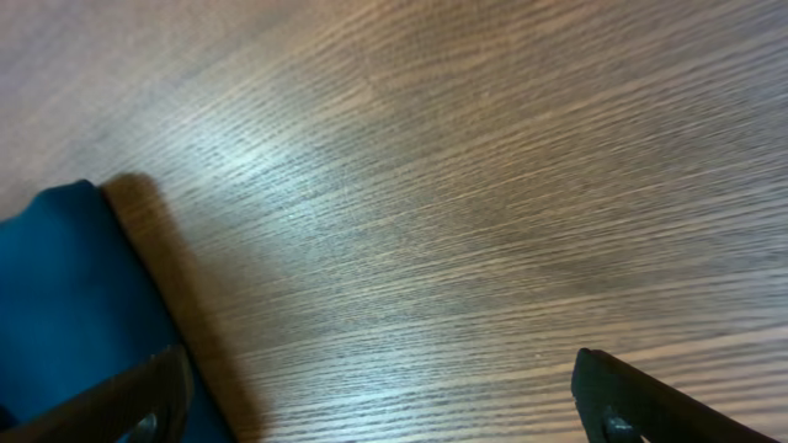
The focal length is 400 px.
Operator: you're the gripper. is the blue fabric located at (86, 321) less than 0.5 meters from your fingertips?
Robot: Yes.
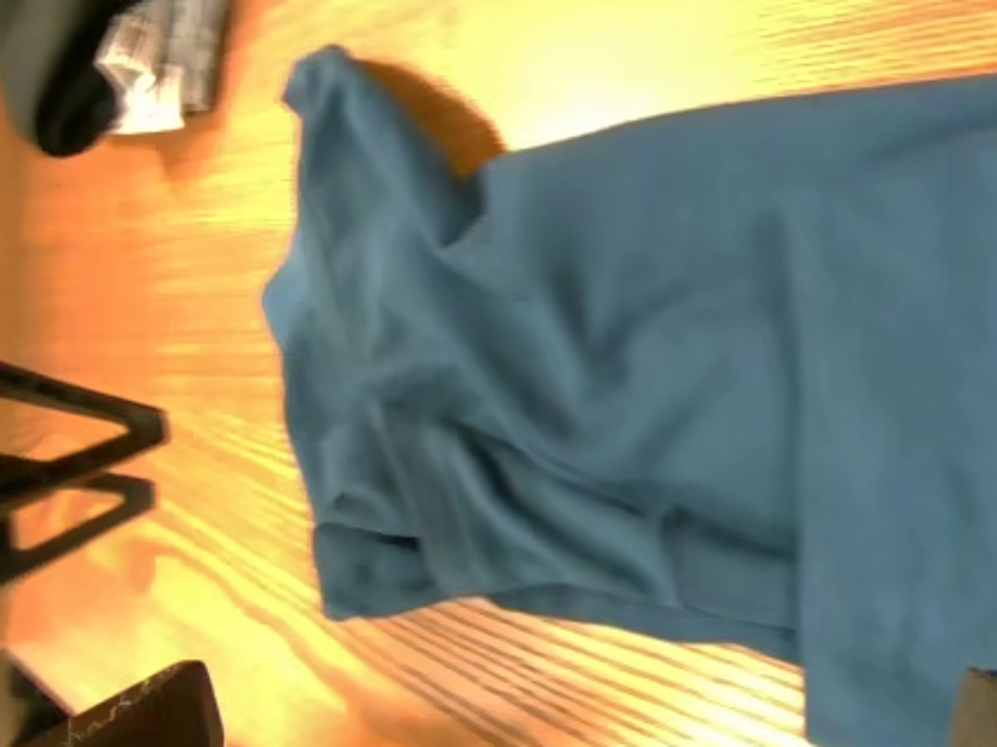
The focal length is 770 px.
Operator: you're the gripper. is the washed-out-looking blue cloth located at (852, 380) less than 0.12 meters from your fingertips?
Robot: No.
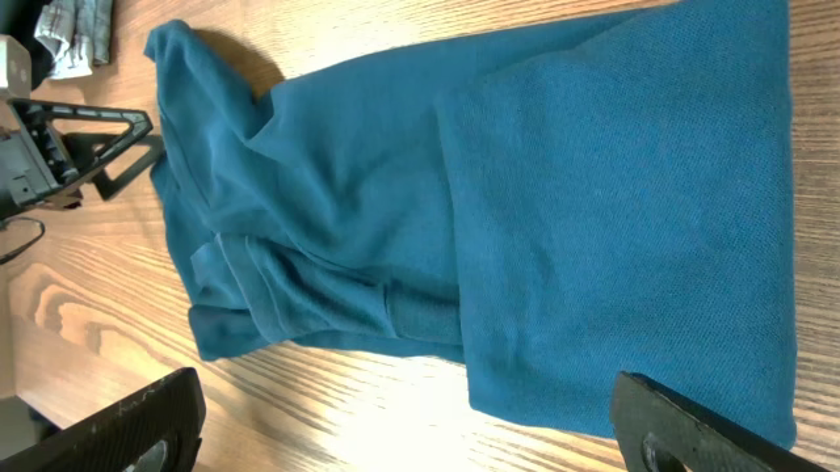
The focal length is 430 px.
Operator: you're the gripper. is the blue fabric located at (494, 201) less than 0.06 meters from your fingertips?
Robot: No.
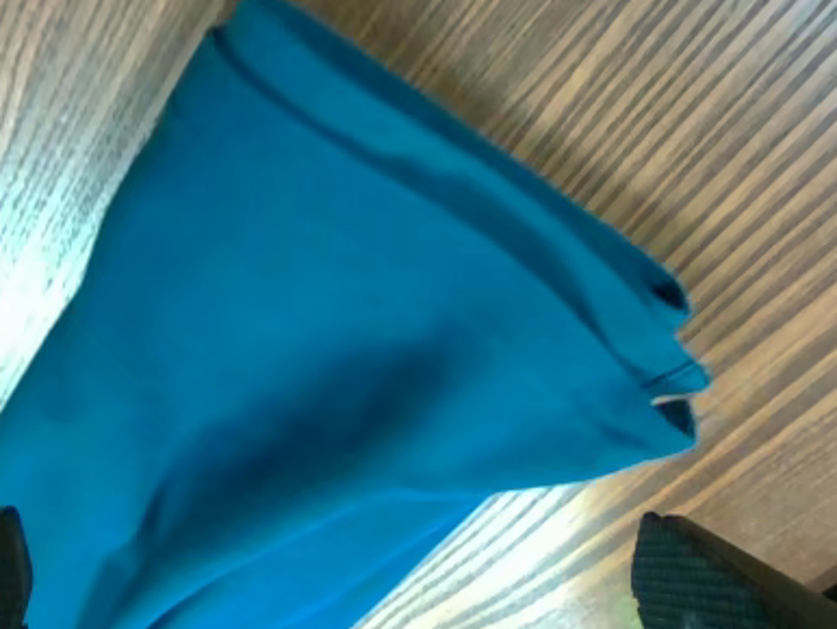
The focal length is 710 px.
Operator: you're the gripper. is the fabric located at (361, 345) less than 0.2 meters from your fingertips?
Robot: Yes.
